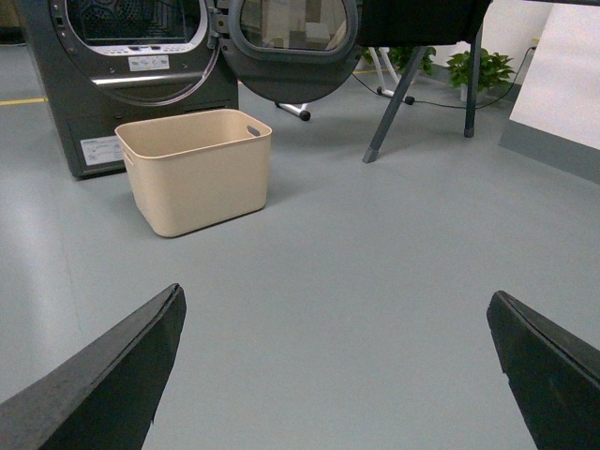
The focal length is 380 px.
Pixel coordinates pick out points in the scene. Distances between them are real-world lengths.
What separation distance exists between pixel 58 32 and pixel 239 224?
0.723 metres

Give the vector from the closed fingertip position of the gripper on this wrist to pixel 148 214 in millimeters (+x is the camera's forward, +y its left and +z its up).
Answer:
(889, 411, 62)

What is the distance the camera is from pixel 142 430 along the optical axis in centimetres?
8.2

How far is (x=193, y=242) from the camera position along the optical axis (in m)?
1.018

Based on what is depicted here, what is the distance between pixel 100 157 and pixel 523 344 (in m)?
1.344

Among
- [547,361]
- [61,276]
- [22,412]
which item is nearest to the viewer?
[22,412]

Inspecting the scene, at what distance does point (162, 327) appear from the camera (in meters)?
0.086

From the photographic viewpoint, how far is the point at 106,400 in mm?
67

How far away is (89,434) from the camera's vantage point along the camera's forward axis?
63 mm

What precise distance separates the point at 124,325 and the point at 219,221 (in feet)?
3.354

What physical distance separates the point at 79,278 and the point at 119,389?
3.062 ft

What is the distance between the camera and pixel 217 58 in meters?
1.255

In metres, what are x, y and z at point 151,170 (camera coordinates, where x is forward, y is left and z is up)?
(0.905, 0.359, 0.146)

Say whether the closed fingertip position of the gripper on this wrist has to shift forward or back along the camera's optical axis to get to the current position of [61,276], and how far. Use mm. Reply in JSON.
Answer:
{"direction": "forward", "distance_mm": 772}

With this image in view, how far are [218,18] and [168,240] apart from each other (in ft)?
2.397

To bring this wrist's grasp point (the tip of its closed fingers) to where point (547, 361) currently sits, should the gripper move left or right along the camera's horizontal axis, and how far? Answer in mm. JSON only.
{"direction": "right", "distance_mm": 43}

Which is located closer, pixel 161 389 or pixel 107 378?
pixel 107 378

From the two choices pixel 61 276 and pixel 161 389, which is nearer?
pixel 161 389

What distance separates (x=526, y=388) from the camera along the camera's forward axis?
8.6 cm

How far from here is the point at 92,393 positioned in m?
0.063

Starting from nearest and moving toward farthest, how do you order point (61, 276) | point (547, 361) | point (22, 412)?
point (22, 412)
point (547, 361)
point (61, 276)

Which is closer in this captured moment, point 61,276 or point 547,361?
point 547,361

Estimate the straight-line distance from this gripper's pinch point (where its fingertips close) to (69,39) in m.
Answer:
1.271

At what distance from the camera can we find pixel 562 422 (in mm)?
76

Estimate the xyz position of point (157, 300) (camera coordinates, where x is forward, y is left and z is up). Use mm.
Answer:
(88, 34, -17)

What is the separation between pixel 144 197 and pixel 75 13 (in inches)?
25.34

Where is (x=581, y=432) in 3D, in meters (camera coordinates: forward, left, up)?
(0.072, -0.054, -0.039)
